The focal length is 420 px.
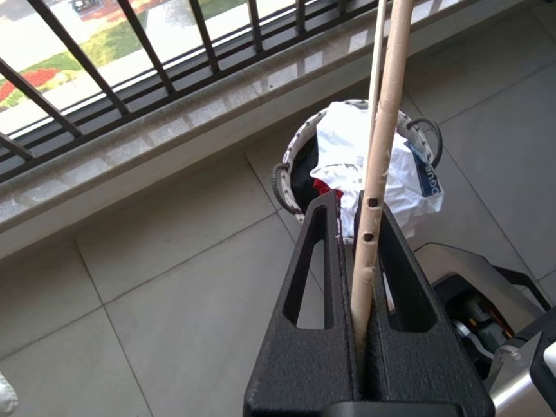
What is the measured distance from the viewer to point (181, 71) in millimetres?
1100

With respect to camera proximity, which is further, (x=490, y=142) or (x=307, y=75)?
(x=490, y=142)

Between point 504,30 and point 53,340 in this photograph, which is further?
point 504,30

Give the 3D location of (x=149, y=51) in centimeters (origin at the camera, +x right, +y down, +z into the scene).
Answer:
(-27.8, -34.2, 94.8)

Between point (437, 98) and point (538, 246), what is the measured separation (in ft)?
1.938

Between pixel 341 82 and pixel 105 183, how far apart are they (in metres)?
0.750

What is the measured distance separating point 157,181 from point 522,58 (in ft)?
4.304

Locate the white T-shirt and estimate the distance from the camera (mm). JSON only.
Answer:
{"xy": [347, 147], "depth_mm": 966}

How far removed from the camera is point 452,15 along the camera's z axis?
1.281 m

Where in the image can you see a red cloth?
(325,188)

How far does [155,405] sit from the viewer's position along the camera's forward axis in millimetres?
1214

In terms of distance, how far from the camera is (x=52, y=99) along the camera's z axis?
991 millimetres

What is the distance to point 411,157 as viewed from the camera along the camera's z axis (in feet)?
2.975

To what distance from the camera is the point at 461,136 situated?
1376 millimetres

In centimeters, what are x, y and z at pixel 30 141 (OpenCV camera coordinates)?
(-59.7, -16.2, 106.6)

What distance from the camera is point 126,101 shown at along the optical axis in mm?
1089

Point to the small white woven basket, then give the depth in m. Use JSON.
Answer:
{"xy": [289, 154], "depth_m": 1.041}

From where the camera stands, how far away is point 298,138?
105.2 cm

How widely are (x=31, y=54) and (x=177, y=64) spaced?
337 millimetres
